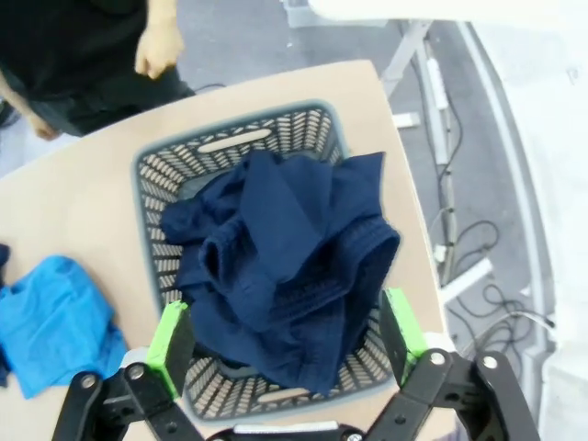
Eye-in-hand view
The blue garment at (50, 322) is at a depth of 37.5cm.
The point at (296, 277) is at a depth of 27.1cm.
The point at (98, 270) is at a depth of 43.6cm.
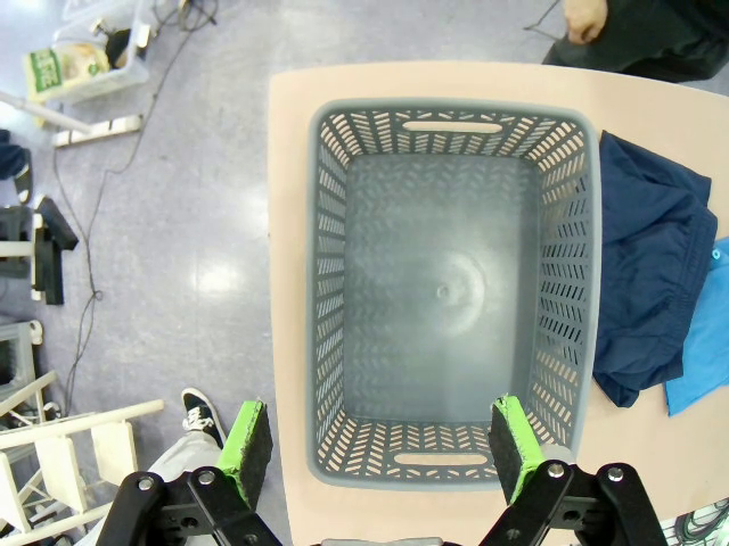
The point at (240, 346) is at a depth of 131.6cm.
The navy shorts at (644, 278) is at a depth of 34.7cm.
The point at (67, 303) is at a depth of 139.9cm.
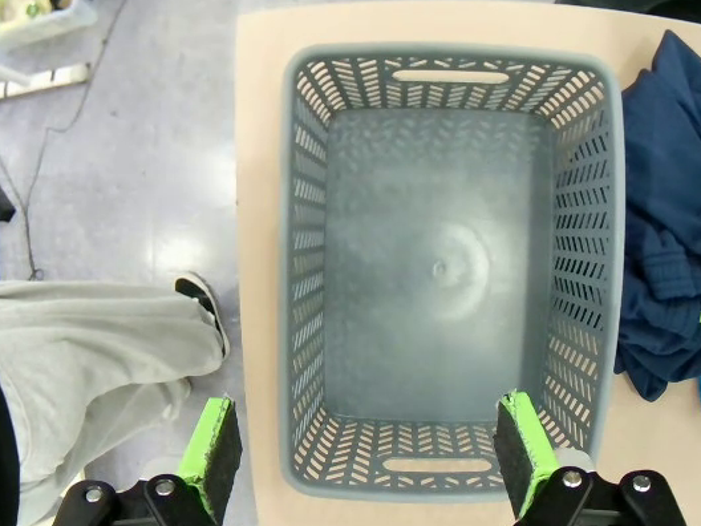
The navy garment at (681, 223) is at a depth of 30.1cm.
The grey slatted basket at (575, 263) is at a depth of 34.9cm.
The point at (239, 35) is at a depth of 41.5cm.
